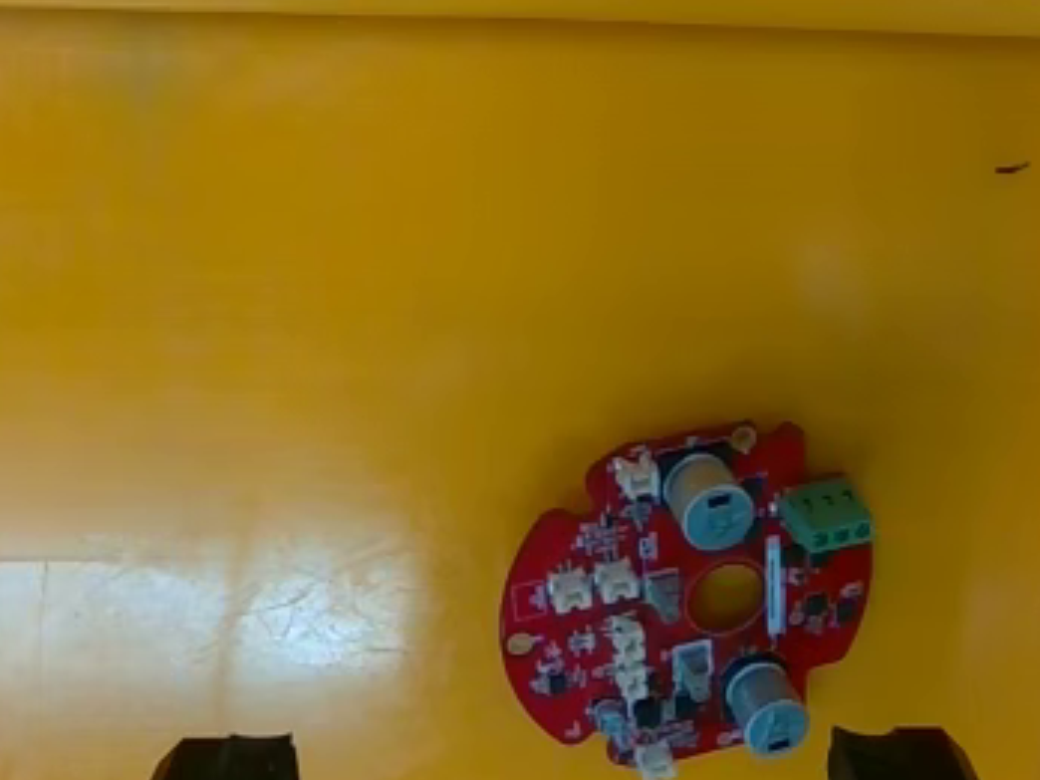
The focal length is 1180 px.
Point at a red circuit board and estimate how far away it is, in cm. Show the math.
Pixel: (578, 620)
Edge pixels: (526, 710), (781, 518)
Span in the image = sqrt((781 - 526)^2 + (710 - 518)^2) = 319 px
Actual span ≈ 7.4 cm
Depth = focal length * actual span / span in the image = 1180 * 7.4 / 319 = 27.4 cm
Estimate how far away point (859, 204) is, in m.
0.25
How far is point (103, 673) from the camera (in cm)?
27.6
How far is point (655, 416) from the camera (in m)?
0.27
